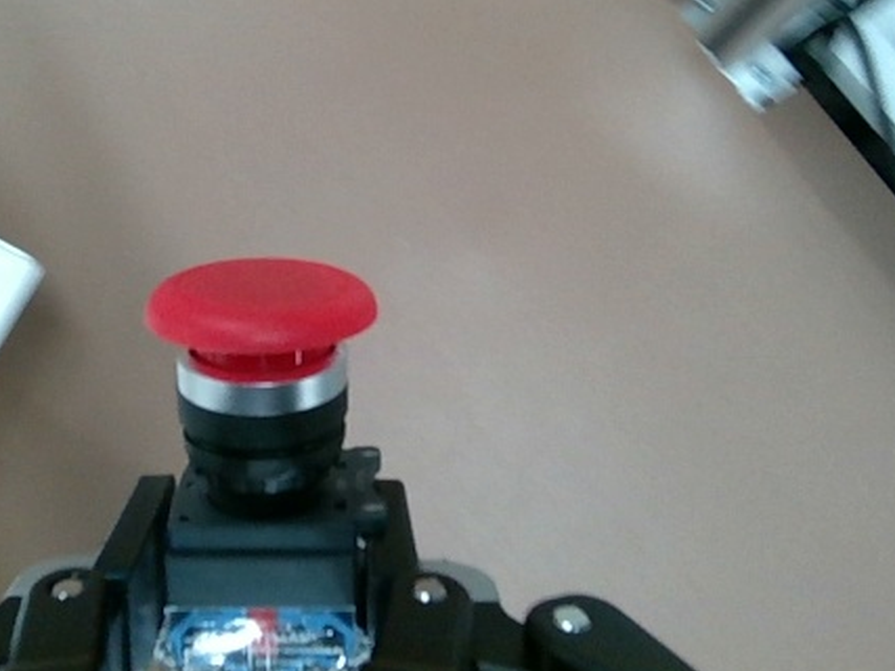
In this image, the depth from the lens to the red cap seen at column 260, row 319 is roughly 14.2 cm.
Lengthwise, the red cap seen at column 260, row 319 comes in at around 4.2 cm.
